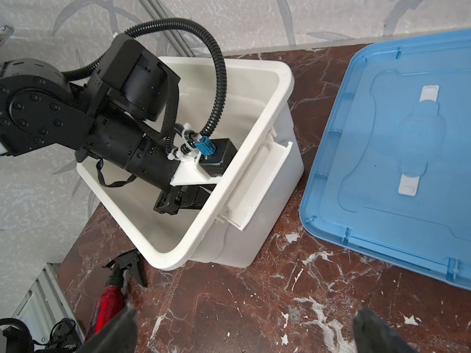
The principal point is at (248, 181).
Relative to the camera, what is the 3D location of the blue lid? Give three values in cm along the axes x right, y down, z forward.
Answer:
[27.8, -9.0, 30.2]
